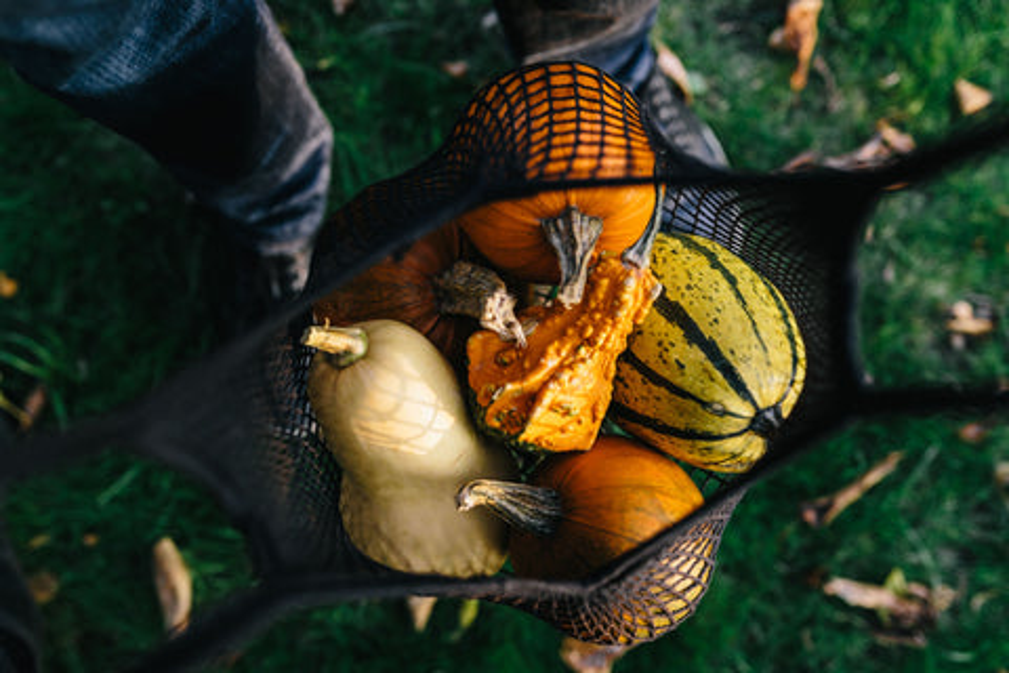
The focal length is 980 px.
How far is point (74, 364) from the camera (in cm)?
104.6
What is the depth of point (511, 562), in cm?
71.4
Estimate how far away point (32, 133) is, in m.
1.071
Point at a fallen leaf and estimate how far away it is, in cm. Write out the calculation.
Position in the image: (894, 600)
Edges: (825, 587), (946, 608)
Span in pixels = sqrt((946 - 825)**2 + (608 - 587)**2) = 123 px
Real span ~ 13.6 cm
Depth = focal length * real span / span in pixels = 980 * 13.6 / 123 = 108.4 cm
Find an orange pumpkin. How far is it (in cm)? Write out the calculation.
Position in the image: (587, 507)
Edges: (461, 507), (694, 484)
Span in pixels = sqrt((694 - 461)**2 + (507 - 484)**2) = 234 px
Real span ~ 16.1 cm
Depth = focal length * real span / span in pixels = 980 * 16.1 / 234 = 67.4 cm
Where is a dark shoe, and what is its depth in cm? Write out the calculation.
Position in the image: (680, 120)
Edges: (646, 80), (719, 165)
Span in pixels = sqrt((719 - 646)**2 + (165 - 80)**2) = 112 px
Real span ~ 11.9 cm
Depth = focal length * real span / span in pixels = 980 * 11.9 / 112 = 104.1 cm
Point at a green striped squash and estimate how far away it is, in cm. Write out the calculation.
Position in the image: (709, 358)
Edges: (707, 467), (711, 242)
Span in pixels = sqrt((711 - 707)**2 + (467 - 242)**2) = 225 px
Real span ~ 15.6 cm
Depth = focal length * real span / span in pixels = 980 * 15.6 / 225 = 67.9 cm
